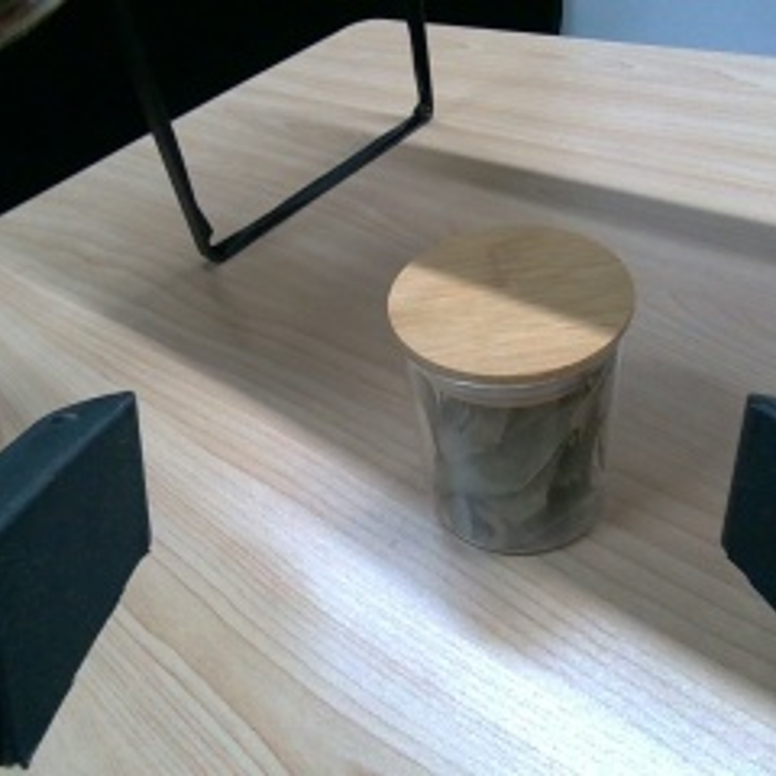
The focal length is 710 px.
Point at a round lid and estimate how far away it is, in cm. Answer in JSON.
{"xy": [509, 302], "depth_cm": 19.3}
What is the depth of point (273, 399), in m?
0.306
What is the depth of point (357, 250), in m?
0.380
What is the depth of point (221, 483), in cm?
27.6
